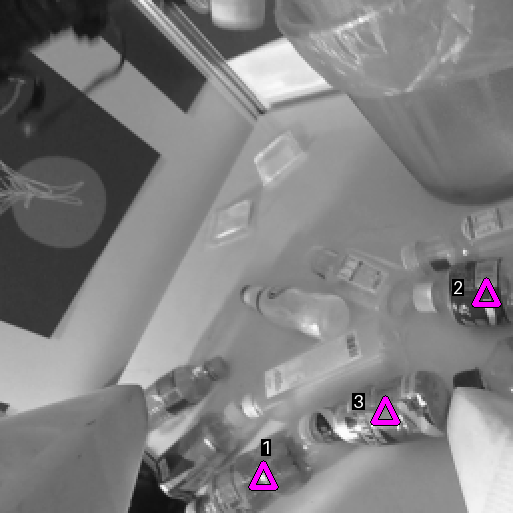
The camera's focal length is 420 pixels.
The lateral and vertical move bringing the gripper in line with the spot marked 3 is 0.082 metres right and 0.224 metres down.
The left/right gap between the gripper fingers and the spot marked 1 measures 0.033 metres left.
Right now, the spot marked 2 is 0.331 metres from the gripper tips.
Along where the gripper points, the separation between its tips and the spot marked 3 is 0.209 metres.
